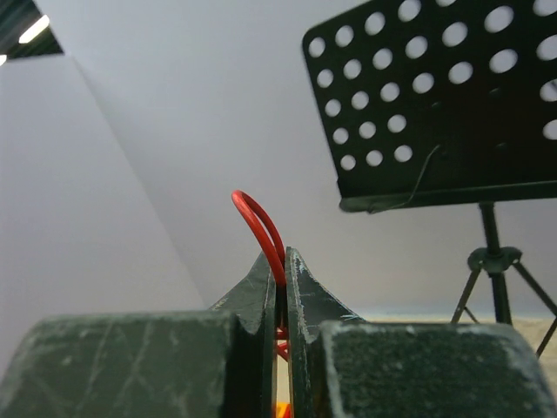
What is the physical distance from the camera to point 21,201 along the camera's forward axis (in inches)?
31.18

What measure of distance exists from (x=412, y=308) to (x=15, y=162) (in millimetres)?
1042

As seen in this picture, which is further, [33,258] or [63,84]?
[63,84]

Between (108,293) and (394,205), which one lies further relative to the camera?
(108,293)

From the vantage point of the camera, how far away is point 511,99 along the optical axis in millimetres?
382

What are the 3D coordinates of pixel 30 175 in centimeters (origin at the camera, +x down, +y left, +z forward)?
(-9.4, 61.7, 81.6)

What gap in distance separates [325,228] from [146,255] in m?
0.569

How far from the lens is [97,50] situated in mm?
908

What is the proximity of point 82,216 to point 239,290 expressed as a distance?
3.190ft

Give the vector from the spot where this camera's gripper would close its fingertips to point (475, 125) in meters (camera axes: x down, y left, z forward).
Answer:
(-0.125, -0.232, 0.263)

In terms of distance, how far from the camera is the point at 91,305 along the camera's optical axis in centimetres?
89.6

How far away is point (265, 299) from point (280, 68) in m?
0.737

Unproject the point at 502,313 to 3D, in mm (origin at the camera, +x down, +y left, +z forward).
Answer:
(152, -334, 521)

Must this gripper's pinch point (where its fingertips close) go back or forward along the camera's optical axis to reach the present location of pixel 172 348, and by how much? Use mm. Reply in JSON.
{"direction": "back", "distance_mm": 118}

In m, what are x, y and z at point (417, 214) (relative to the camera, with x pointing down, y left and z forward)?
(0.001, -0.299, 0.775)

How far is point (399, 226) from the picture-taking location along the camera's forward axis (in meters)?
0.807

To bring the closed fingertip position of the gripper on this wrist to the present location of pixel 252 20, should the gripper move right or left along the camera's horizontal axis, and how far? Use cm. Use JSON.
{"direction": "left", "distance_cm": 6.7}

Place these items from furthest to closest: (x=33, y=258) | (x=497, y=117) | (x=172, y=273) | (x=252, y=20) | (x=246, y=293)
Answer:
(x=172, y=273), (x=33, y=258), (x=252, y=20), (x=497, y=117), (x=246, y=293)

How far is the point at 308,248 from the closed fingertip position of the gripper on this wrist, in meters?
0.800

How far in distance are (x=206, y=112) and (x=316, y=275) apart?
531 millimetres

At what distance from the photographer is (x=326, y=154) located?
79.4 cm

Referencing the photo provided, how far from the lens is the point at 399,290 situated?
0.886 meters

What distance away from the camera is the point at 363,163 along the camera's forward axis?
517 mm

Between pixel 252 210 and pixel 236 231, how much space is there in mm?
914

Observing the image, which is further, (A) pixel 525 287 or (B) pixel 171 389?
(A) pixel 525 287

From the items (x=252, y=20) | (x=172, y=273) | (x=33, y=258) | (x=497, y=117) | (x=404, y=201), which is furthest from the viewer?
(x=172, y=273)

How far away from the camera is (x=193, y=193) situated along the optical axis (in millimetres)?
1018
